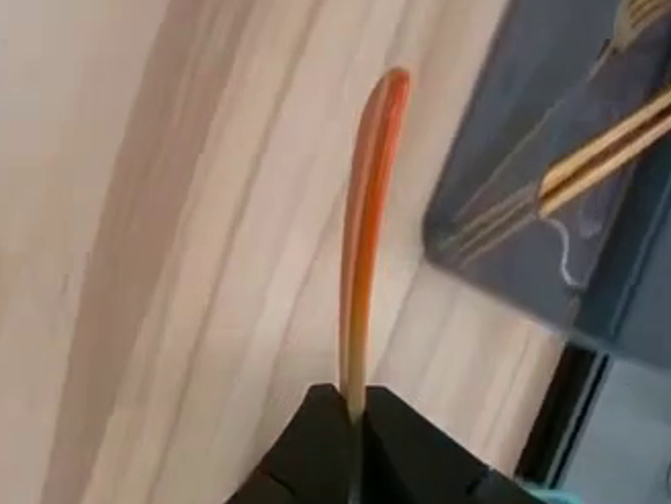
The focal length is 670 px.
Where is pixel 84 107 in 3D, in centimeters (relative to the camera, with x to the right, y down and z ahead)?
(-7.8, -4.5, 20.6)

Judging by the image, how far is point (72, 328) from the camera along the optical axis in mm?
217

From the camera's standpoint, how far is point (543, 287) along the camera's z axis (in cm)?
34.9

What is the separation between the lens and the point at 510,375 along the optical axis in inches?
14.08

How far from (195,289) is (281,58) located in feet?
0.291

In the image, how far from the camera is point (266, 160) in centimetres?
24.7

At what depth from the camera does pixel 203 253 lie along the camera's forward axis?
240 mm

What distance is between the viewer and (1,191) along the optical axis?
0.646 feet

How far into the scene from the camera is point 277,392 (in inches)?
10.71

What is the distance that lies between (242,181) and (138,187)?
0.128ft

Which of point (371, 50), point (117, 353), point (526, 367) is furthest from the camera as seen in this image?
point (526, 367)

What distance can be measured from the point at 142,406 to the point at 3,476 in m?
0.051

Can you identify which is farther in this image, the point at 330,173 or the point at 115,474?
the point at 330,173

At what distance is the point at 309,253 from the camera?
267mm

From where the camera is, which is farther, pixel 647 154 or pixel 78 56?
pixel 647 154

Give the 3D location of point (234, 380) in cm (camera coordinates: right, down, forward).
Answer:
(-4.0, 5.1, 25.9)

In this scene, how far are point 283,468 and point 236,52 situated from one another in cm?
18.5

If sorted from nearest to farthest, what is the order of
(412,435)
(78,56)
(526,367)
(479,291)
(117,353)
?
(412,435), (78,56), (117,353), (479,291), (526,367)

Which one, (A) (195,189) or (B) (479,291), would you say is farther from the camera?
(B) (479,291)

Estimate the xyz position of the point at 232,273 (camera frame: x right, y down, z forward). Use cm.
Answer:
(-3.9, 0.8, 24.8)

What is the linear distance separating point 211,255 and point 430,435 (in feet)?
0.551

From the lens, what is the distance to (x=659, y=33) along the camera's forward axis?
0.347 metres
